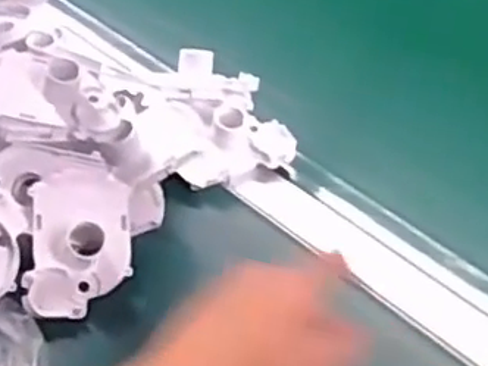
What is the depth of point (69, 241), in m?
0.577
